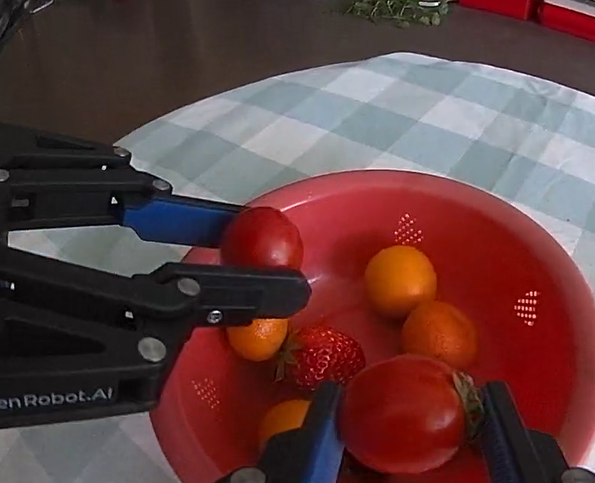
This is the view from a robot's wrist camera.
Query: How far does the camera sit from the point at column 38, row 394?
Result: It's 84 millimeters away.
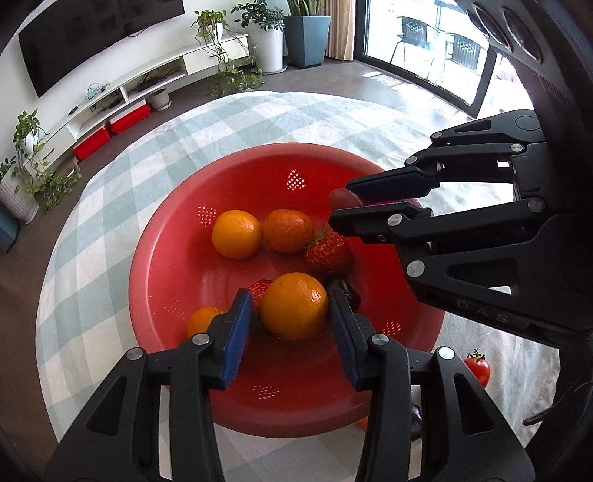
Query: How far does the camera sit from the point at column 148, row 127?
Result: It's 1291 millimeters away.
